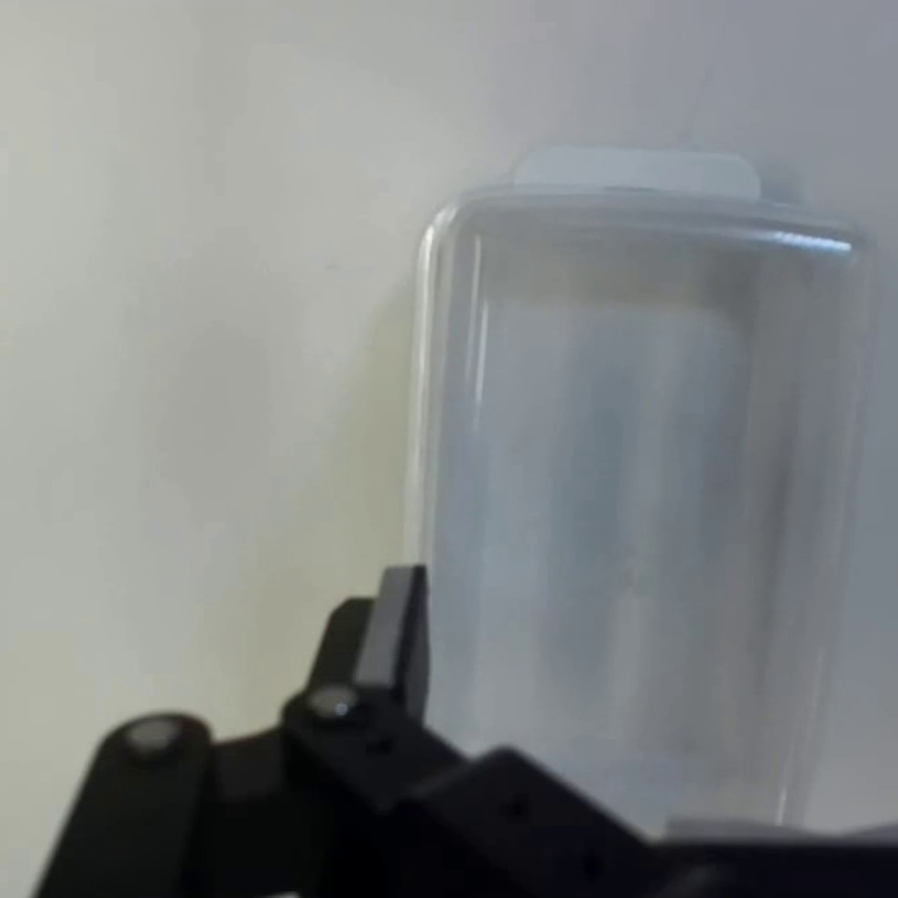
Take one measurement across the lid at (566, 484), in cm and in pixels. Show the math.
Real size ≈ 11.7 cm
Edges: (408, 476), (849, 499)
Size in pixels = √((849 - 408)² + (499 - 476)²) = 442 px
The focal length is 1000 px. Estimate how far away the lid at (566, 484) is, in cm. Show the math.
Depth = focal length · real size / size in pixels = 1000 · 11.7 / 442 = 26.5 cm
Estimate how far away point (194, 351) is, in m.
0.263
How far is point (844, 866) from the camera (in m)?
0.094
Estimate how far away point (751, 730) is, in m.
0.276
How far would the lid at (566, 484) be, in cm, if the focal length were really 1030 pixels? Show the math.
Depth = focal length · real size / size in pixels = 1030 · 11.7 / 442 = 27.3 cm
